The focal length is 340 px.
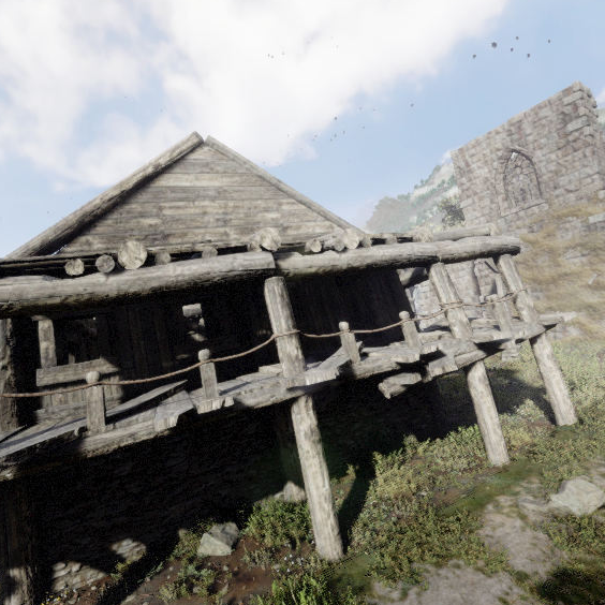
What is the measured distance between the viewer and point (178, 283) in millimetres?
5534

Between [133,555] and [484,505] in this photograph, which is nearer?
[484,505]

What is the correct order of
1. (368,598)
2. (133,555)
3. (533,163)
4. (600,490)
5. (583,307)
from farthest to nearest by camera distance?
(533,163) > (583,307) > (133,555) > (600,490) > (368,598)

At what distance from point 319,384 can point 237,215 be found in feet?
16.9

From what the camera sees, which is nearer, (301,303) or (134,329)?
(134,329)

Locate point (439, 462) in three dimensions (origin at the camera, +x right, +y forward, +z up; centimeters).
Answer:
(311, 769, -365)

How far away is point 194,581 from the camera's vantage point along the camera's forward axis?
5.43 meters

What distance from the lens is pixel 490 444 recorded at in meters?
7.32

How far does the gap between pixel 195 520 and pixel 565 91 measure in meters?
21.2

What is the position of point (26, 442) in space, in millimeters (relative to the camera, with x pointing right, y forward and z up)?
(-3392, 4193, -1722)

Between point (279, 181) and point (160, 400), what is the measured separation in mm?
6344

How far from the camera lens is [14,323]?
247 inches

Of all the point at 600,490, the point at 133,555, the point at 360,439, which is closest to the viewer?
the point at 600,490

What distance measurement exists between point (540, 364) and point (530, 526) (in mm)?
4828

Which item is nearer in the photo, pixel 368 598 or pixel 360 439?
pixel 368 598

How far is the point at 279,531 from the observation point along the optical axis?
6174mm

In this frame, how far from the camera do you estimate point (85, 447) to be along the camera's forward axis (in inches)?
173

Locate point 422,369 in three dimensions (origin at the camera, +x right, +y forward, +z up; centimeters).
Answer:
(242, 691, -136)

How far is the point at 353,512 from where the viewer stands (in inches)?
254

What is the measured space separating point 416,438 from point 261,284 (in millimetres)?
6193

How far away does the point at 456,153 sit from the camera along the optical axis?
773 inches

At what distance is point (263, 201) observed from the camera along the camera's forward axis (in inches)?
361

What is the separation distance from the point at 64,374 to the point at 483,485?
813cm
